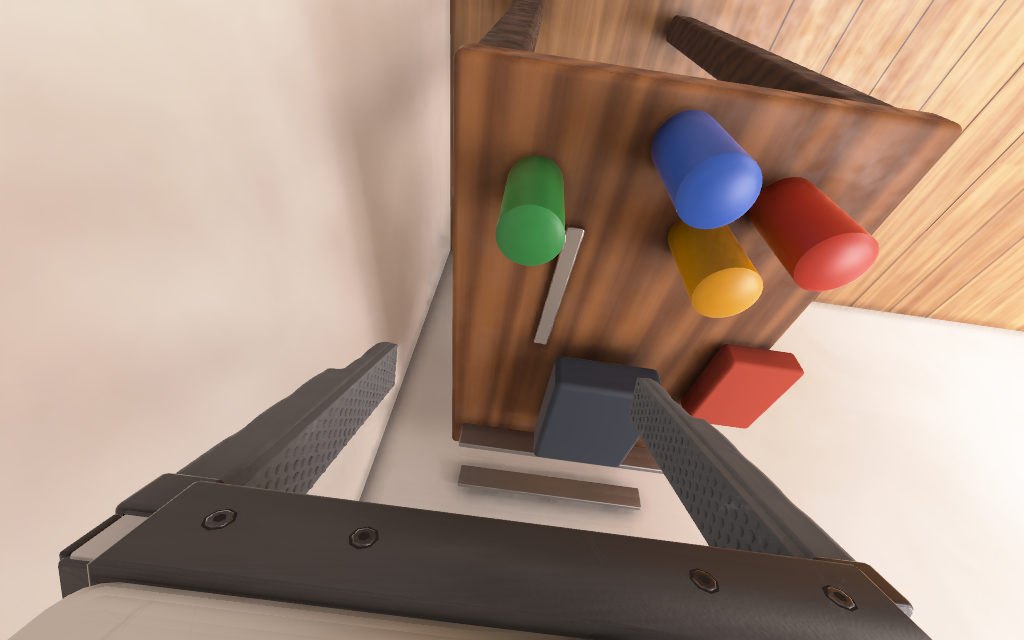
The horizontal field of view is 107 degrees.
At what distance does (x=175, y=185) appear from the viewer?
250 mm

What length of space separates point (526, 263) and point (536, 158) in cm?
10.0

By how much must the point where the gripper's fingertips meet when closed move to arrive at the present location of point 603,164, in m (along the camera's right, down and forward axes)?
(0.078, -0.169, 0.124)

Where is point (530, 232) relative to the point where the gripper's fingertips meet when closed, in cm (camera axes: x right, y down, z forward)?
(1.2, -9.7, 6.9)

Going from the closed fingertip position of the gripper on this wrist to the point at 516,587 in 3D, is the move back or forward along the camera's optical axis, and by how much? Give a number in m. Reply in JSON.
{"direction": "back", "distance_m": 0.147}

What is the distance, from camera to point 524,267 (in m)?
0.413

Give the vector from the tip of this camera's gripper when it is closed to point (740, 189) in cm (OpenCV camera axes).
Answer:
(14.3, -11.6, 3.5)

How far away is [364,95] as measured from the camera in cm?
50.5

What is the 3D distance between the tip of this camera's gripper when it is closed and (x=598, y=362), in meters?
0.279

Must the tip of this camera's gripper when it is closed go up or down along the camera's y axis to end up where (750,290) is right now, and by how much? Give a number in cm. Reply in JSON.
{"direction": "up", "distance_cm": 5.6}

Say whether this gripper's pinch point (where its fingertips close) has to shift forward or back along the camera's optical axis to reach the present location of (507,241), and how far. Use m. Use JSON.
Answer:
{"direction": "forward", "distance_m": 0.076}

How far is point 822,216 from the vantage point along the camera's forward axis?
278mm

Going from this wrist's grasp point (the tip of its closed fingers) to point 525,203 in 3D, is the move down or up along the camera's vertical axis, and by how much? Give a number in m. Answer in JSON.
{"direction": "up", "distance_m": 0.115}

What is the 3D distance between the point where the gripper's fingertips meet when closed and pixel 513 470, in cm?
65.4

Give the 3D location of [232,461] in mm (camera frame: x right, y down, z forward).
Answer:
(-68, 35, 92)

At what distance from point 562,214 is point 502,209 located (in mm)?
45

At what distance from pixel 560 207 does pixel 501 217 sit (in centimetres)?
4.7

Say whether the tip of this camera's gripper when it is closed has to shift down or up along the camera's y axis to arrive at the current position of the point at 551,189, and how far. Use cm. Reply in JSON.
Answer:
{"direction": "up", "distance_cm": 13.3}

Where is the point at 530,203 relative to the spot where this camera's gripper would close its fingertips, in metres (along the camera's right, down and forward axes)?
(0.011, -0.115, 0.060)

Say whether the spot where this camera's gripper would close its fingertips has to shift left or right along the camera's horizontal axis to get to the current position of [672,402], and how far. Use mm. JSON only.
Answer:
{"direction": "right", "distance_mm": 72}
